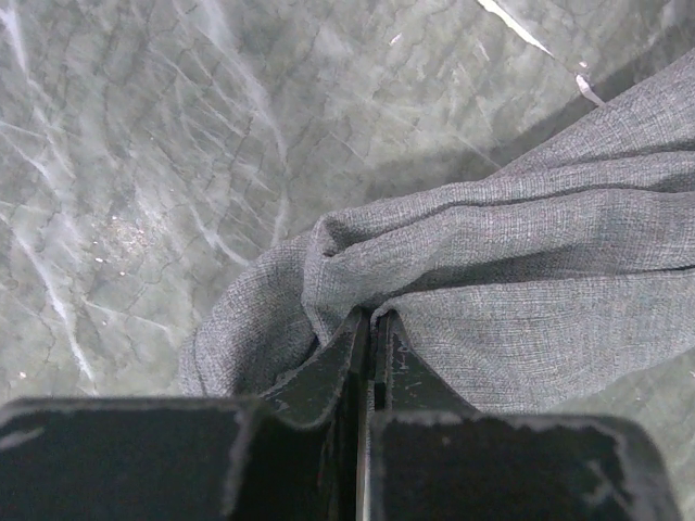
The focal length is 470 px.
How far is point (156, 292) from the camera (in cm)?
15.4
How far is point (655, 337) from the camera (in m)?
0.147
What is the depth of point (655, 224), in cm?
13.4
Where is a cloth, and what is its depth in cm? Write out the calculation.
Pixel: (559, 270)
Edge pixels: (507, 168), (611, 381)
Size in the image = sqrt((611 - 507)^2 + (381 - 168)^2) = 237 px
Real size: about 7.8 cm
Distance = focal length * real size / size in the image = 470 * 7.8 / 237 = 15.5 cm
